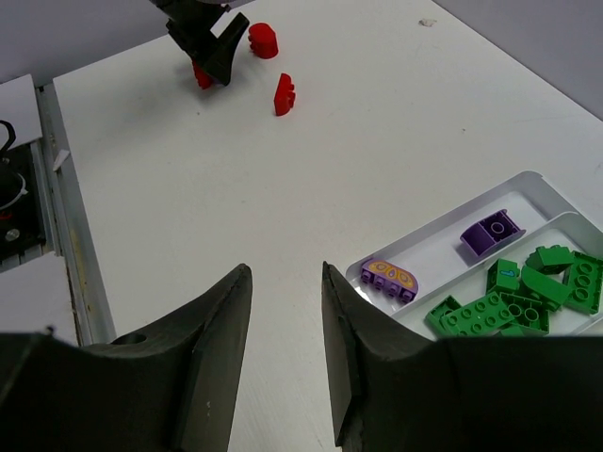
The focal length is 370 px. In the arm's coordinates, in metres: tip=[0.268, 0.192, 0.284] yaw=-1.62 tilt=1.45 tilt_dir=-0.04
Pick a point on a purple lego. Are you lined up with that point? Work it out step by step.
Purple lego: at (491, 234)
Where the gripper would land if lowered vertically: (315, 387)
Error right in the image ≈ 0.197 m
Error up in the image ≈ 0.147 m
Image right, in the arm's axes = (cos(yaw), sin(yaw)) = (cos(-1.62), sin(-1.62)) = (-0.049, -0.999)
Image up, in the arm's axes = (-sin(yaw), cos(yaw)) = (0.999, -0.049)
Move = error right × image right + error up × image up = 0.197 × (-0.049, -0.999) + 0.147 × (0.999, -0.049) = (0.137, -0.204) m
New position = tip + move = (0.268, 0.192) + (0.137, -0.204) = (0.405, -0.012) m
Length of the move = √(0.137² + (-0.204)²) = 0.246 m
Lined up (within 0.02 m)? 0.246 ≥ 0.02, so no
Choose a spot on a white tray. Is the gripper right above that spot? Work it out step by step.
White tray: at (431, 253)
Where the gripper would land if lowered vertically: (315, 387)
Error right in the image ≈ 0.141 m
Error up in the image ≈ 0.145 m
Image right, in the arm's axes = (cos(yaw), sin(yaw)) = (cos(-1.62), sin(-1.62)) = (-0.049, -0.999)
Image up, in the arm's axes = (-sin(yaw), cos(yaw)) = (0.999, -0.049)
Move = error right × image right + error up × image up = 0.141 × (-0.049, -0.999) + 0.145 × (0.999, -0.049) = (0.138, -0.148) m
New position = tip + move = (0.268, 0.192) + (0.138, -0.148) = (0.406, 0.044) m
Length of the move = √(0.138² + (-0.148)²) = 0.202 m
Lined up (within 0.02 m)? 0.202 ≥ 0.02, so no
